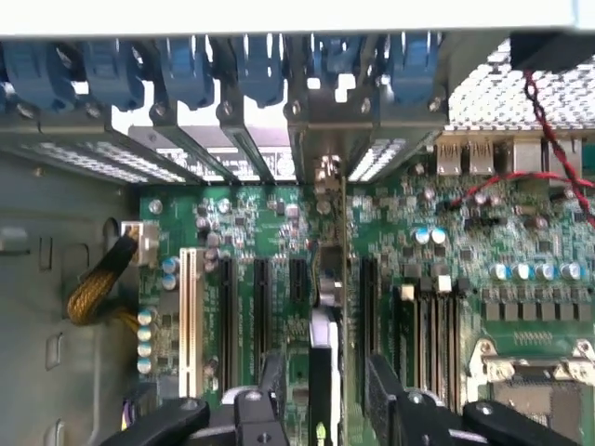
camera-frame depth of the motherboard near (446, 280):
8 inches
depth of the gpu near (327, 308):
6 inches
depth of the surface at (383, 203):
9 inches
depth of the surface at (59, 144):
5 inches
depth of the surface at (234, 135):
5 inches
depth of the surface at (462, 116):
6 inches
